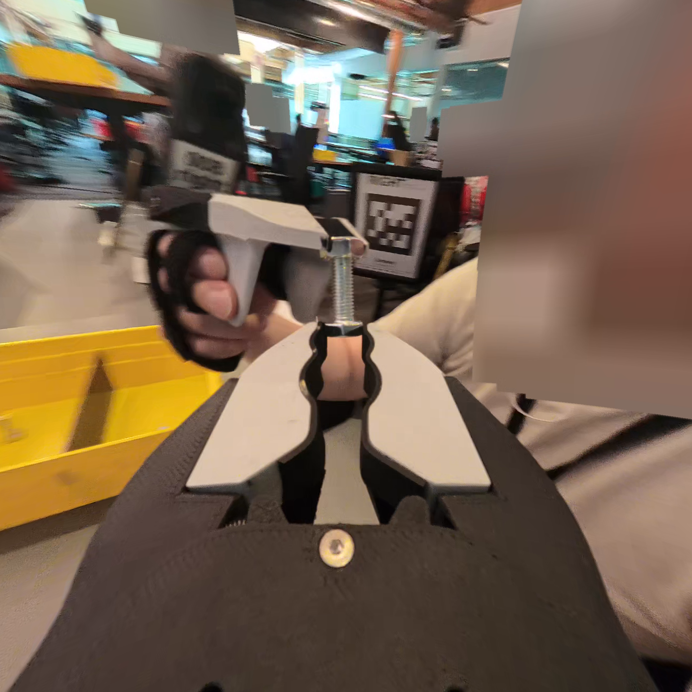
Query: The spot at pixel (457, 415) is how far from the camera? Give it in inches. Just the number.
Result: 3.2
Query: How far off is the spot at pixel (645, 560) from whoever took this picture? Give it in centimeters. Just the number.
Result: 21.4
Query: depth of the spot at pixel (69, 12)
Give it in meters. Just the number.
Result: 3.939
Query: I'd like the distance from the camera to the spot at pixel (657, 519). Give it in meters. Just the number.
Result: 0.209
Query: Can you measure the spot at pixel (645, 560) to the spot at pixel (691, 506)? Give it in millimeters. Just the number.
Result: 54
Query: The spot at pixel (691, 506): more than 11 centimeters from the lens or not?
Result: Yes.
